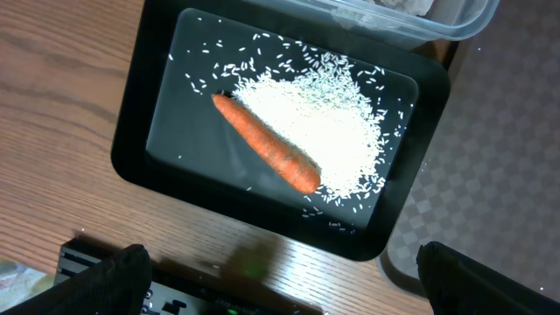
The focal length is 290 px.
1. Longest visible extent of the small orange carrot seen at <289, 162> in centimeters?
About 13.4 cm
2. Ignore everything else; how wide is the small orange carrot seen at <289, 162> in centimeters?
About 2.4 cm
3. please estimate depth for the black tray seen at <171, 127>
Use centimeters.
About 29.8 cm
4. What distance is the small orange carrot seen at <289, 162> from the camera at in centimeters?
About 26.8 cm
